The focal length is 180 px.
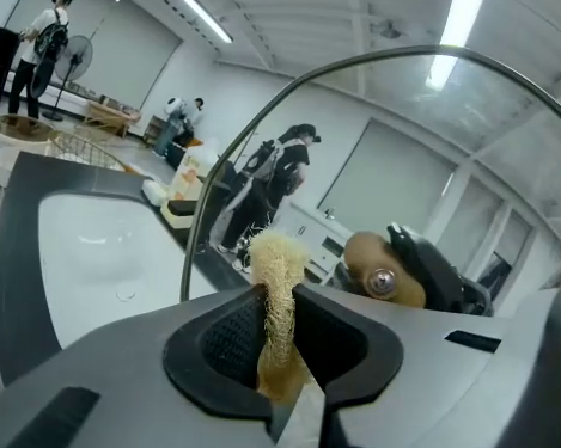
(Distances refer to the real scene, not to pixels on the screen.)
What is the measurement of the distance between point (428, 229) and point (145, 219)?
326.9 cm

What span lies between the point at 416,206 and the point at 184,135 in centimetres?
462.3

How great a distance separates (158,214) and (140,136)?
452.1cm

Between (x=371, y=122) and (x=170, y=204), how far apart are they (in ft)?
10.787

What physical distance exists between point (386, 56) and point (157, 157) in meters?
4.106

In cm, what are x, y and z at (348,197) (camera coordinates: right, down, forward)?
(110.1, -40.6, 280.4)

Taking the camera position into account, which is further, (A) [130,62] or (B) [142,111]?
(B) [142,111]

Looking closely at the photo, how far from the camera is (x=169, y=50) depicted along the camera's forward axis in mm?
2556

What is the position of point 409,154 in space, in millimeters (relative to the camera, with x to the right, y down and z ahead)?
(2100, -1052, 2432)

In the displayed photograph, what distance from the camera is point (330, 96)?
8.785 ft

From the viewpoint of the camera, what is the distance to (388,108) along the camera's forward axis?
2.258m

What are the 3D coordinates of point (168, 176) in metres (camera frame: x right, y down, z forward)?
(-1.891, -0.758, 2.660)

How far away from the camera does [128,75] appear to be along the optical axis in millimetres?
2324

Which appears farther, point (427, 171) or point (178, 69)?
point (178, 69)

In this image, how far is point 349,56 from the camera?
1.808 meters

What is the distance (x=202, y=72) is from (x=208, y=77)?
0.670 ft

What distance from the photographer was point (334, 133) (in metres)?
2.740

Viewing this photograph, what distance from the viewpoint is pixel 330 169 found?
2.817 meters

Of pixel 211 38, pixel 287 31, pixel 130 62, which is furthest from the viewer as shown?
pixel 211 38

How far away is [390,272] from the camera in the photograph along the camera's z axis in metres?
0.101

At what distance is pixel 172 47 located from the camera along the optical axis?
2550 millimetres

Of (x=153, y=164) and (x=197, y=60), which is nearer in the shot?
(x=153, y=164)

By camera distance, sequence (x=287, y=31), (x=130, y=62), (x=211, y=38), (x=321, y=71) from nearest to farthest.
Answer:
(x=321, y=71), (x=287, y=31), (x=130, y=62), (x=211, y=38)
